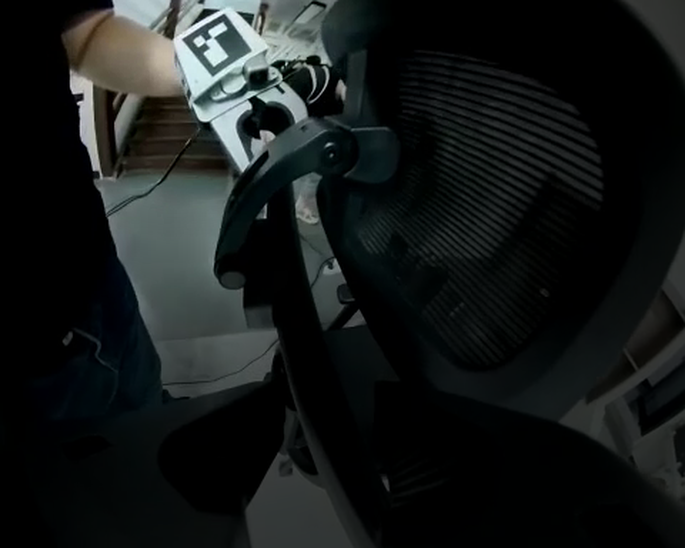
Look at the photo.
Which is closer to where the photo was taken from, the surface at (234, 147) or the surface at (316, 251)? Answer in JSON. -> {"value": "surface at (234, 147)"}
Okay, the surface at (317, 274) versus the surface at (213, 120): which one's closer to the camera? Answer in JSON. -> {"value": "surface at (213, 120)"}
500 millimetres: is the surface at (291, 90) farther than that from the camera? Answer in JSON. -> {"value": false}
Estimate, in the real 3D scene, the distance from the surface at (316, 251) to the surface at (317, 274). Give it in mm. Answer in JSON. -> {"value_mm": 221}
